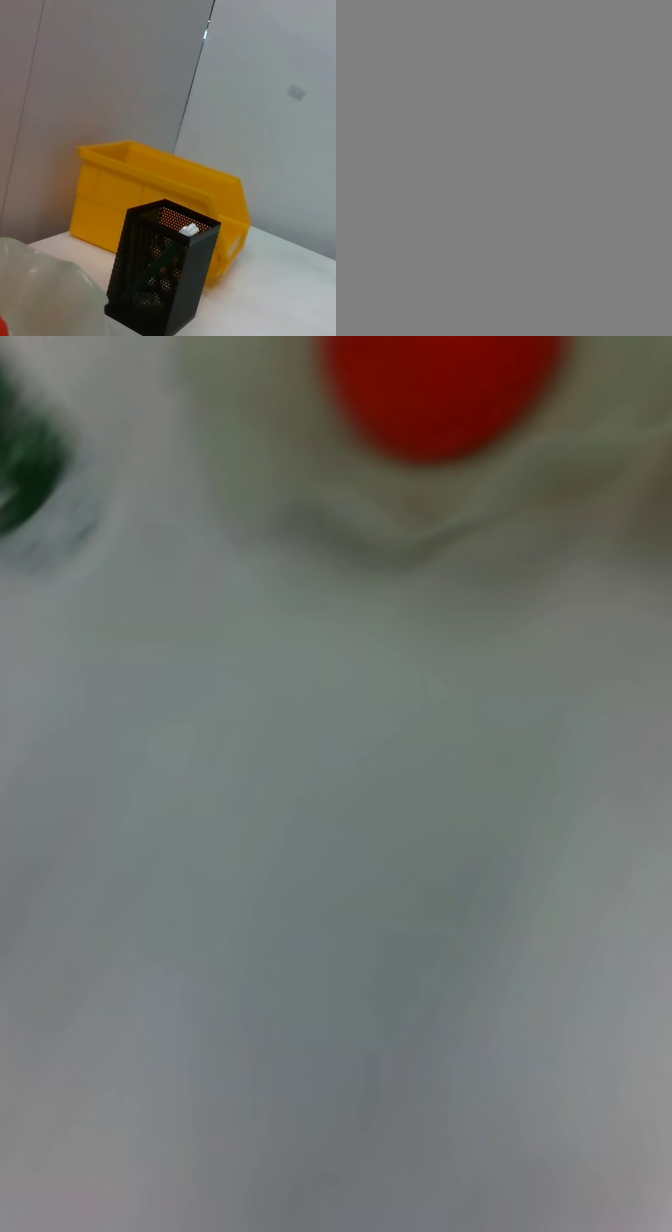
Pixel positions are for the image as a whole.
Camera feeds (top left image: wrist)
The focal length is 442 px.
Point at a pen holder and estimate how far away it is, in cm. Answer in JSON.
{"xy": [160, 277], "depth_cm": 40.6}
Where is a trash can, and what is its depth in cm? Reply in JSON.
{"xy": [101, 199], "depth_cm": 54.9}
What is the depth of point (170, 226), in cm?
47.8
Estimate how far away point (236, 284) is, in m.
0.579
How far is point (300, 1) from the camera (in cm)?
79.4
